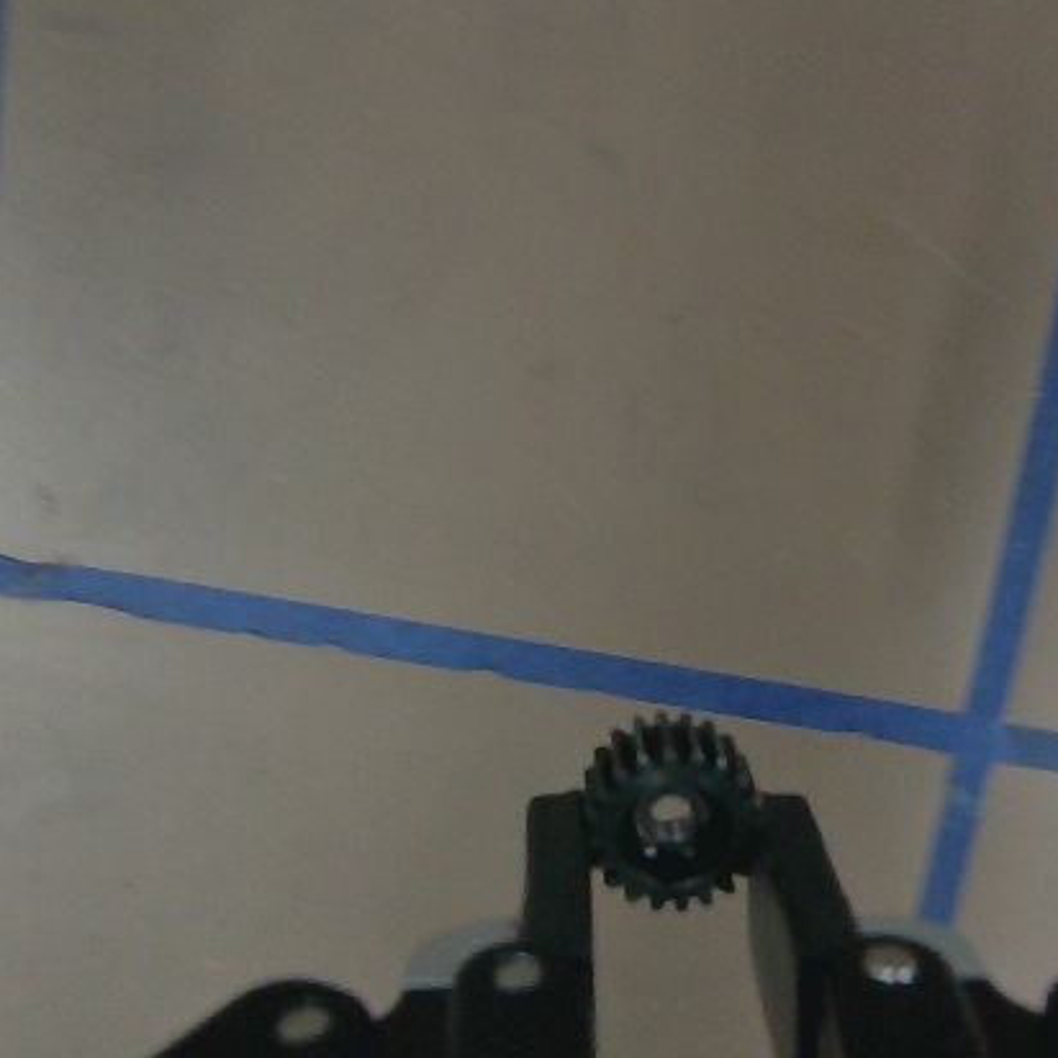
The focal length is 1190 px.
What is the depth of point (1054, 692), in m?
0.279
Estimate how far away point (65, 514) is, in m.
0.266
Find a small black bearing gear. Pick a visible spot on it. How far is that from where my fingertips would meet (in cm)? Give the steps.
Where the fingertips would meet: at (668, 871), depth ≈ 16.0 cm
Small black bearing gear: at (674, 812), depth ≈ 15.2 cm
Ahead = object depth - fingertip depth = 15.2 - 16.0 = -0.8 cm
Right of the fingertips ≈ 0.0 cm
Down from the fingertips ≈ -1.0 cm
Distance = √(ahead² + right² + down²) = √((-0.8)² + 0.0² + (-1.0)²) = 1.3 cm
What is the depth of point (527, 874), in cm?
13.6
